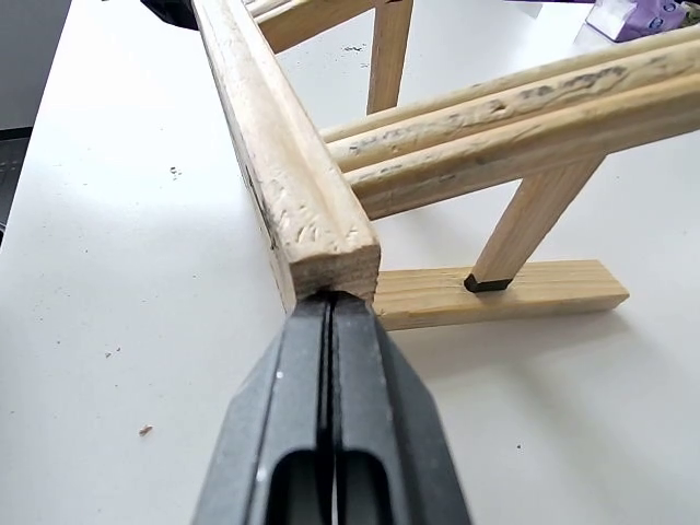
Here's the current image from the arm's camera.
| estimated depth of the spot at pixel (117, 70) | 39.0 cm |
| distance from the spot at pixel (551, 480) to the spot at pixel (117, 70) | 55.9 cm |
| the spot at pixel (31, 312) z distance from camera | 21.0 cm |
